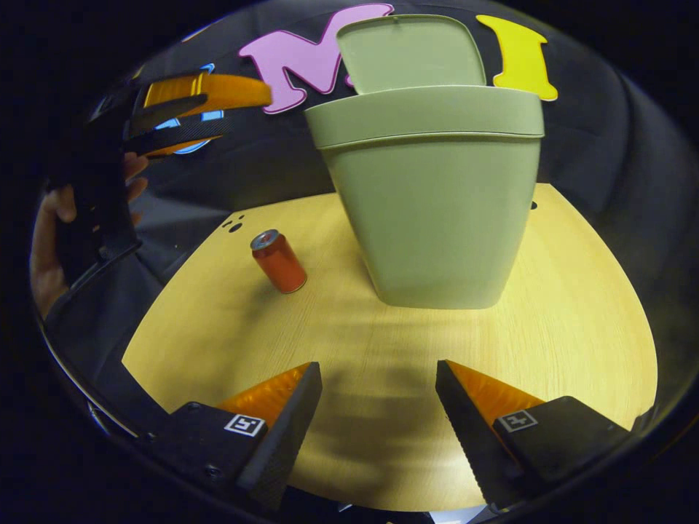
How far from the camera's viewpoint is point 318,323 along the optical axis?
341 mm

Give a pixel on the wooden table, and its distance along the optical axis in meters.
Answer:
[563,327], 0.198 meters

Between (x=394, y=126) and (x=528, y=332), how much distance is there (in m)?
0.298

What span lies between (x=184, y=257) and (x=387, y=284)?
107.5 centimetres

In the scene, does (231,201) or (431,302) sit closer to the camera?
(431,302)

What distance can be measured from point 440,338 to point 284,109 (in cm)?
60.3

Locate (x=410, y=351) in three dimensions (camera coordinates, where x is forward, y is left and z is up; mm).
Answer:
(263, -73, -126)

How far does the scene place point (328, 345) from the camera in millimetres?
306

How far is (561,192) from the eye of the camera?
16.17 inches

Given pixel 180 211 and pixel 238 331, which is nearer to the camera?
pixel 238 331

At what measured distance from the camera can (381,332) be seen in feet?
0.974

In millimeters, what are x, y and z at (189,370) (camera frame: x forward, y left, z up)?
(327, 319, -230)

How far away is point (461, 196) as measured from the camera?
0.167 metres

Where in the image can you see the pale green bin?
(436, 211)

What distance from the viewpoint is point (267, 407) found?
0.286ft

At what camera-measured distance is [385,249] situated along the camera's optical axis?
24.5 centimetres

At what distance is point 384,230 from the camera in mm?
224

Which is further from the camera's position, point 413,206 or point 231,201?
point 231,201

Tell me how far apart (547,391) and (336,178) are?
35.0cm

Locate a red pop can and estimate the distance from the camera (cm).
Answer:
(279, 260), 36.3 cm
